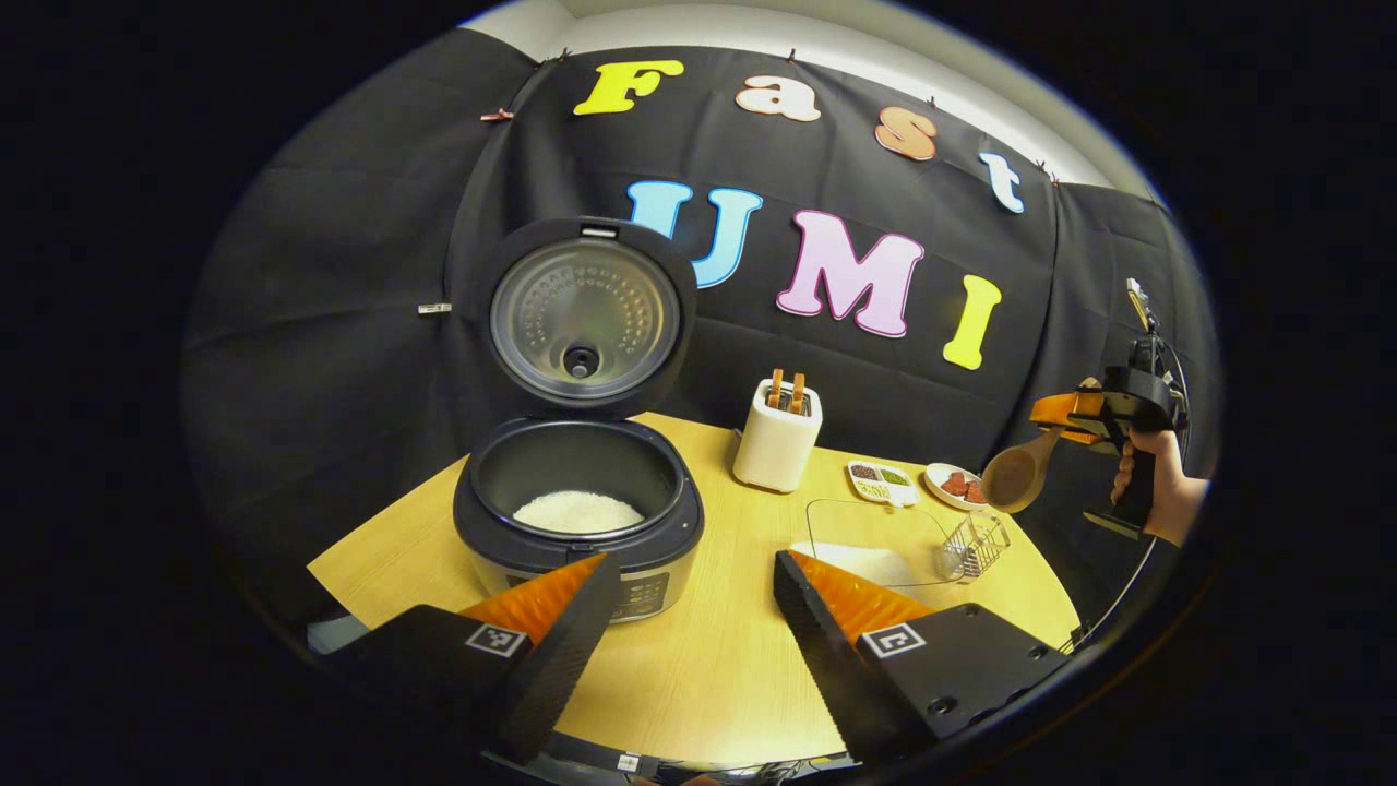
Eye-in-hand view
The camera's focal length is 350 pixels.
Judging by the image, how wide do you think the toaster is? In millimeters, please.
125 millimeters.
How far does the camera sit from the rice cooker? In millimeters, please.
364 millimeters.
Which is further into the scene, the desk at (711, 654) or the toaster?
The toaster.
